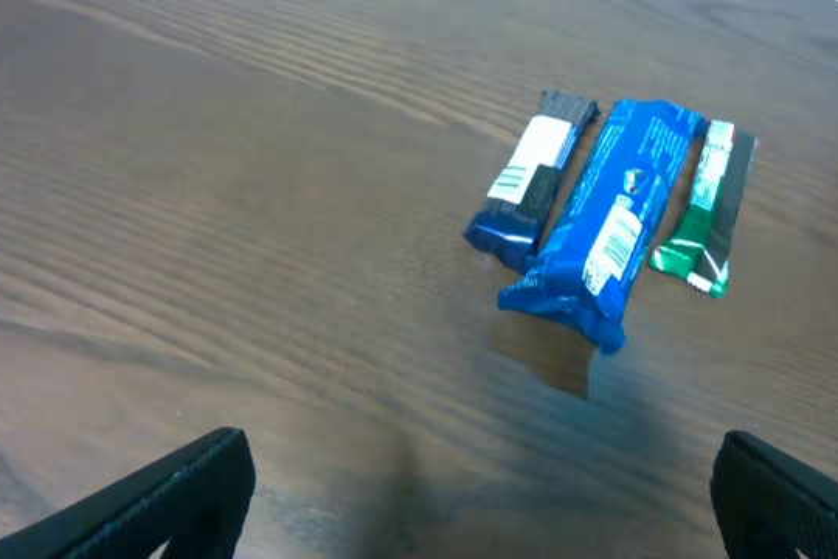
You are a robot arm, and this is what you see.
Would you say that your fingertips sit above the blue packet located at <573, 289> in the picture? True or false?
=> false
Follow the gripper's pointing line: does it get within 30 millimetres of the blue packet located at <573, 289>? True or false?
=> false
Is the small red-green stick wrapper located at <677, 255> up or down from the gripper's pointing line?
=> down
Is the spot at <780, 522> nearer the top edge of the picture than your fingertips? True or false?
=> false
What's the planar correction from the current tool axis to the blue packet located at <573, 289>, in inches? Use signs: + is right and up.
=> (1.5, -0.9)
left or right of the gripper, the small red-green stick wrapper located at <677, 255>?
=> right
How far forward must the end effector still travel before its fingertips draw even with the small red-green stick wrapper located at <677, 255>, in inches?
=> 6.4
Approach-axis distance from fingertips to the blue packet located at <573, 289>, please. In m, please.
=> 0.114
